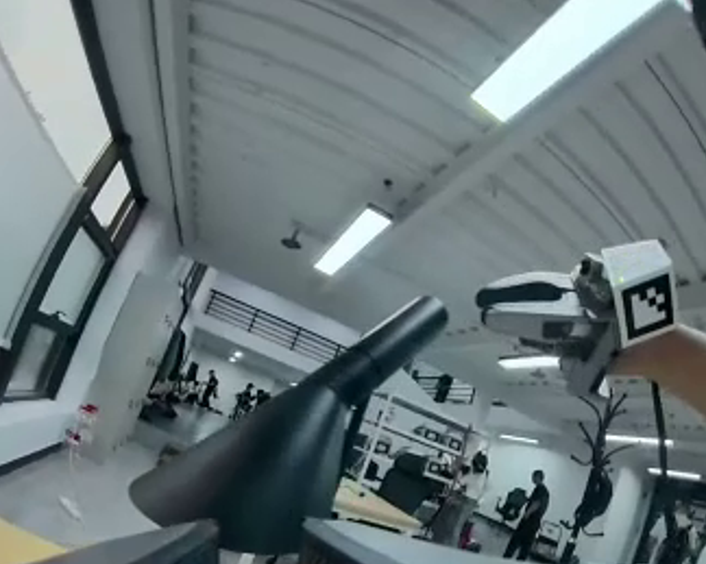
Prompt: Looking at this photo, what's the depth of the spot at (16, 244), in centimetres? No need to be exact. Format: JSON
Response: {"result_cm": 129}

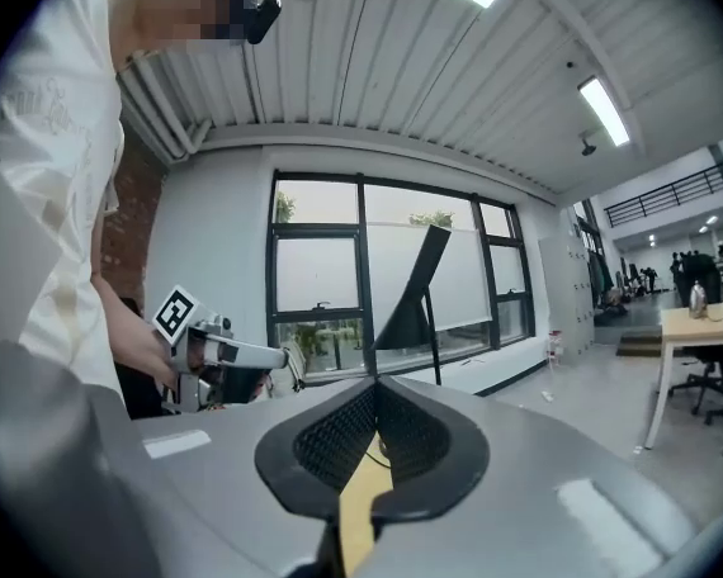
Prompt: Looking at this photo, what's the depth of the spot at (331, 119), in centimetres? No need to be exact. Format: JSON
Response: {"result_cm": 150}

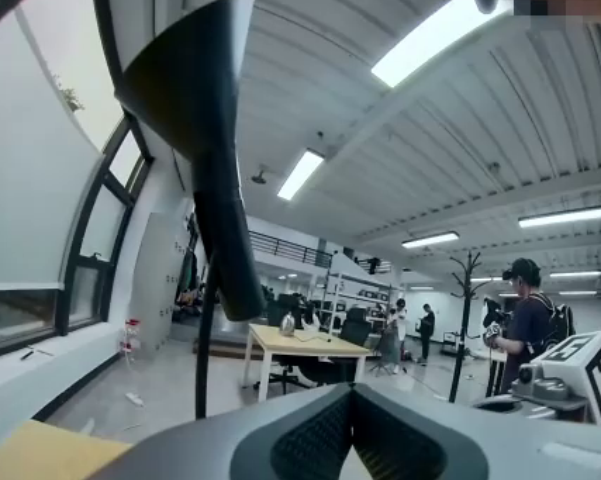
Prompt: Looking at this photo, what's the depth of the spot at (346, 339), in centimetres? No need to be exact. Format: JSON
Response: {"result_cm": 212}

